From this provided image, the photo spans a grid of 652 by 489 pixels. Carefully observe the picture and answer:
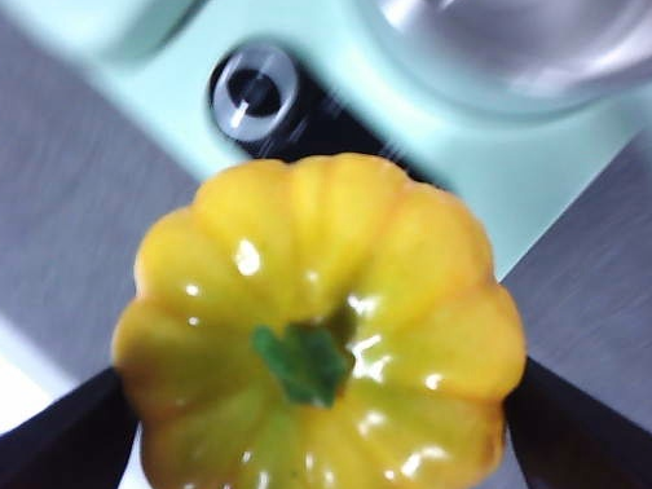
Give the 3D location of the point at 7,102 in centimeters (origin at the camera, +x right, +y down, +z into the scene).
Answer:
(-17.9, -7.9, 32.5)

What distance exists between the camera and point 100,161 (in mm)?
326

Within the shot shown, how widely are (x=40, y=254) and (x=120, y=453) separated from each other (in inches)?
10.15

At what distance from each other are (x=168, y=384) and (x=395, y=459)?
3.8 centimetres

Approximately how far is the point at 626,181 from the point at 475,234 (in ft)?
0.831

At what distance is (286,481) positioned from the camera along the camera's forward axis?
0.295 feet

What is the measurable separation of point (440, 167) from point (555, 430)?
0.587 ft

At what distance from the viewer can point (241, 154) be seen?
0.873ft

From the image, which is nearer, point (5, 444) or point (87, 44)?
point (5, 444)

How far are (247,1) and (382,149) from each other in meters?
0.090

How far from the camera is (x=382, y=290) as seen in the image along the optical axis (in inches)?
3.70

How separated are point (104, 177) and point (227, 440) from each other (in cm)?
26.7

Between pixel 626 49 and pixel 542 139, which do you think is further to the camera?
pixel 542 139

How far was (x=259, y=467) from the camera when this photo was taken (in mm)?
91

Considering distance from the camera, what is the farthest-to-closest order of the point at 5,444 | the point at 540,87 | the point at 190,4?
the point at 190,4, the point at 540,87, the point at 5,444

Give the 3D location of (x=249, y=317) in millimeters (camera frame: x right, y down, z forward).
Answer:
(-13, 12, 96)

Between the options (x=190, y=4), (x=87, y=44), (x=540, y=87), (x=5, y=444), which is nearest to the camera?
(x=5, y=444)

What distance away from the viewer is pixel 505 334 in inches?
3.70

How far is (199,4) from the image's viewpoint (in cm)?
26.1

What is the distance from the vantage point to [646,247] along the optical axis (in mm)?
315

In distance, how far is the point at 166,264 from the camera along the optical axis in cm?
9.8

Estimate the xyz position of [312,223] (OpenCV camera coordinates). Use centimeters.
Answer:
(-0.2, -0.4, 9.7)

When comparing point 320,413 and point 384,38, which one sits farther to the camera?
point 384,38
